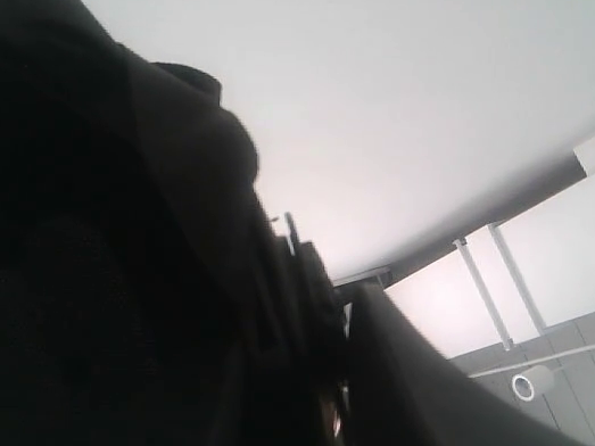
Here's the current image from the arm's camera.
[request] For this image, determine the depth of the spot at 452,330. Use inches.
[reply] 153.0
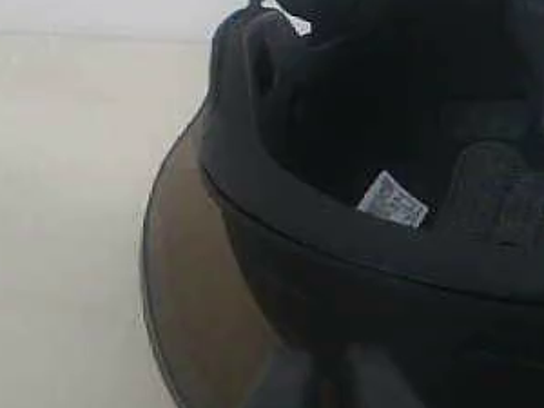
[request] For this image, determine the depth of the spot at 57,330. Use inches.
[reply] 16.0
